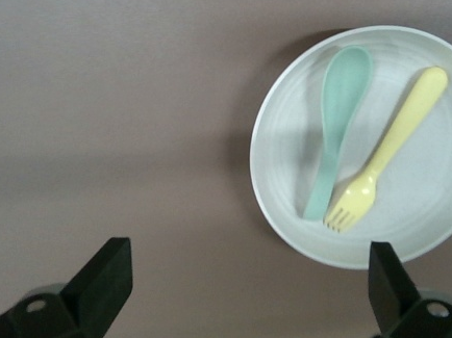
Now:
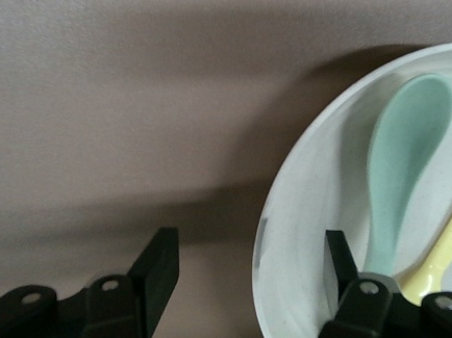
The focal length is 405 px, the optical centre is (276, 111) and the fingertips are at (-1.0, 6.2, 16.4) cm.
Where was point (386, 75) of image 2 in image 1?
[331, 47]
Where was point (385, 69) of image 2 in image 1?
[324, 43]
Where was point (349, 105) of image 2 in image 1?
[308, 66]
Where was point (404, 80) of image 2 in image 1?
[339, 50]
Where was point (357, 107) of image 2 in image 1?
[315, 67]
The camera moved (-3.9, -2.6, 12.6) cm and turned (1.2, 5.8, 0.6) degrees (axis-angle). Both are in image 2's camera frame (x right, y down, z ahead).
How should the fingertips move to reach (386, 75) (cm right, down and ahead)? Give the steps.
Same point in image 1: (331, 47)
Lens distortion: small
With the camera's turn undone = (331, 47) rotated by (-1.2, -5.8, -0.6) degrees = (289, 56)
Disparity in x = 289 - 386 = -97 px
Pixels from centre = 289 - 276 = 13 px
Depth = (focal length · move right - pixels from centre · move ahead) / disparity = (405 · (-3.9) - 13 · 12.6) / (-97) = (-1579.5 - 163.8) / (-97) = -1743.3 / (-97) = 18.0 cm
Right of the camera = (x - centre x) · depth / focal length = (386 - 276) · 18.0 / 405 = 4.9 cm
Down from the camera = (y - centre y) · depth / focal length = (75 - 111) · 18.0 / 405 = -1.6 cm
Offset = (right, down, depth) - fingertips = (4.9, -1.6, 18.0) - (-1.0, 6.2, 16.4) = (5.9, -7.8, 1.6) cm
Between the fingers? no
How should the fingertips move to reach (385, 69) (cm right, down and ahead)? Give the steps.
Same point in image 1: (324, 43)
Lens distortion: small
With the camera's turn undone = (324, 43) rotated by (-1.2, -5.8, -0.6) degrees = (282, 52)
Disparity in x = 282 - 385 = -103 px
Pixels from centre = 282 - 276 = 6 px
Depth = (focal length · move right - pixels from centre · move ahead) / disparity = (405 · (-3.9) - 6 · 12.6) / (-103) = (-1579.5 - 75.6) / (-103) = -1655.1 / (-103) = 16.1 cm
Right of the camera = (x - centre x) · depth / focal length = (385 - 276) · 16.1 / 405 = 4.3 cm
Down from the camera = (y - centre y) · depth / focal length = (69 - 111) · 16.1 / 405 = -1.7 cm
Offset = (right, down, depth) - fingertips = (4.3, -1.7, 16.1) - (-1.0, 6.2, 16.4) = (5.3, -7.9, -0.3) cm
Between the fingers? no
